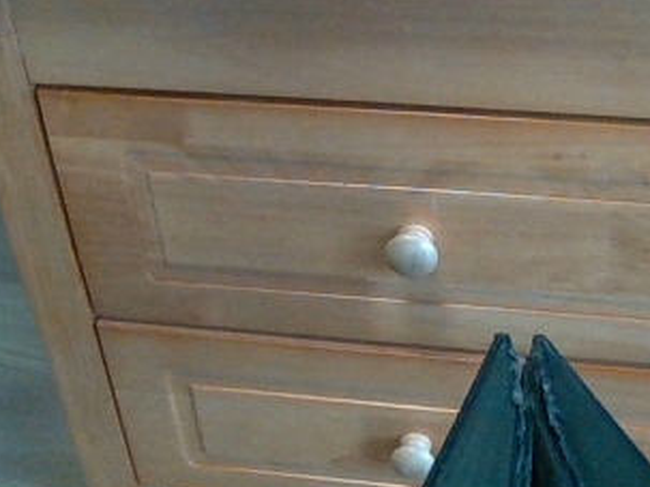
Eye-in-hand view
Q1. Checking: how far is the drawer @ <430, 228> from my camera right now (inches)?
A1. 16in

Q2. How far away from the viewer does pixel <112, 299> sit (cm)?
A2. 49cm

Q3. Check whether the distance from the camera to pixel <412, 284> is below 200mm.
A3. no

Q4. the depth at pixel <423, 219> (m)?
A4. 0.42m

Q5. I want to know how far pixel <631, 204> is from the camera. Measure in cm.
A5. 39cm

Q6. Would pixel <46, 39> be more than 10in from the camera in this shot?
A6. yes

